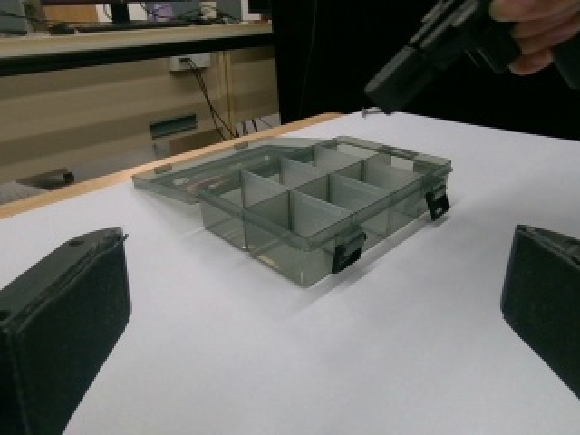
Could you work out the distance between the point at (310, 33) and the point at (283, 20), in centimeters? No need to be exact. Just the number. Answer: 21
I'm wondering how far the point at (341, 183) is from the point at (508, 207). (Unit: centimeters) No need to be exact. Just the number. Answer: 17
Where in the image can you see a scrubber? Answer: Scrubber not found.
